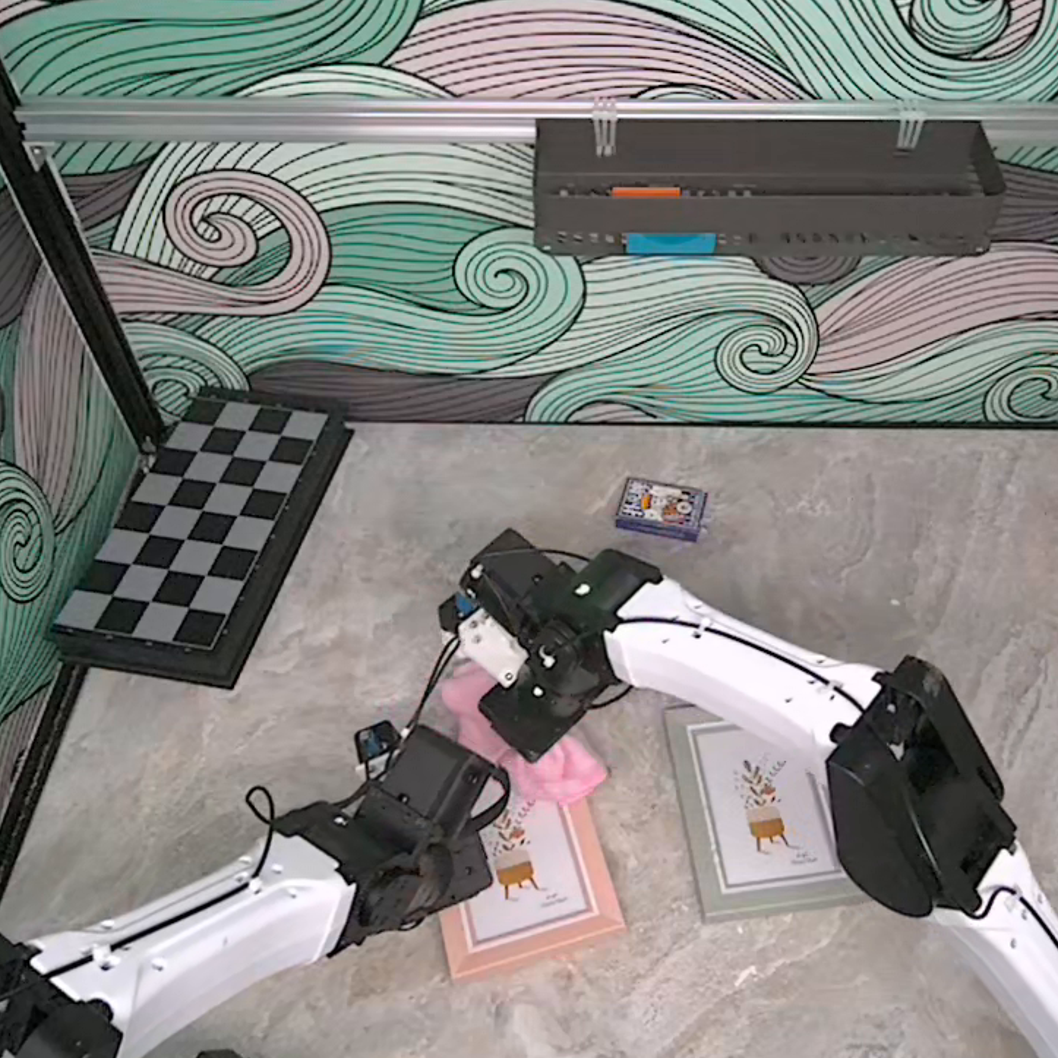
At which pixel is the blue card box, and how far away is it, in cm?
(647, 508), 113.9 cm
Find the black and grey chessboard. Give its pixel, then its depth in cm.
(182, 586), 104.6 cm
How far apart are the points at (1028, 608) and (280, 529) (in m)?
0.771
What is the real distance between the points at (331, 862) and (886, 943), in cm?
48.1
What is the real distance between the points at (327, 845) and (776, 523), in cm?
66.2
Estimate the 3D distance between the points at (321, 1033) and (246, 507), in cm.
52.5
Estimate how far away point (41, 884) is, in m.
0.897
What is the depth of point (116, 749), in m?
0.975
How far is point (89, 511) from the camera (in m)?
1.154
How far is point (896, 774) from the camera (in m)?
0.582
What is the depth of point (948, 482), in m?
1.195
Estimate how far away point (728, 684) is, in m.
0.650
